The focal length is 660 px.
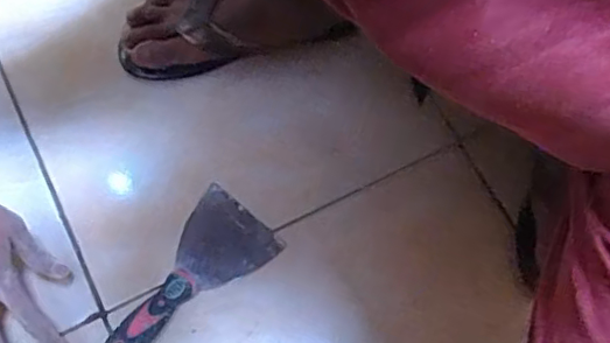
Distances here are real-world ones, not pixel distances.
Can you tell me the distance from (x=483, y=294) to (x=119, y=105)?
16.30 inches

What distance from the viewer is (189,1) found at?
0.689 metres

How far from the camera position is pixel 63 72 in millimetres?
701

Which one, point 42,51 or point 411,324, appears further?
point 42,51

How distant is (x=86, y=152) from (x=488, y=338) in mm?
436

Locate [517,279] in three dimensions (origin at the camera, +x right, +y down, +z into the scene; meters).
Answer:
(0.201, 0.103, 0.638)

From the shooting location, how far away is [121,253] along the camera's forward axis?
63.6 centimetres

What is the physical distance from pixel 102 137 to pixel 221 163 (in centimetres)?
13.0

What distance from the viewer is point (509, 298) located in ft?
2.076

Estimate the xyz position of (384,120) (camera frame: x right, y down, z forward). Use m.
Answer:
(0.081, -0.052, 0.685)

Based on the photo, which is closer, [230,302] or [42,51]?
[230,302]

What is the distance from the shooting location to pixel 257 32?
67.2 cm

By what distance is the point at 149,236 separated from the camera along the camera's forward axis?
643 mm

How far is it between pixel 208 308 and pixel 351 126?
23.4cm

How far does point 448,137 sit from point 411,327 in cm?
19.5

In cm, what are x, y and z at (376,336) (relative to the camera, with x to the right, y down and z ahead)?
(6.7, 15.7, 62.7)

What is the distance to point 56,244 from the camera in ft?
2.083

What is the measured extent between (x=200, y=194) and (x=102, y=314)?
0.149 metres

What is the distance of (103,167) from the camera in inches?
26.15

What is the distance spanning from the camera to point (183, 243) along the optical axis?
634mm
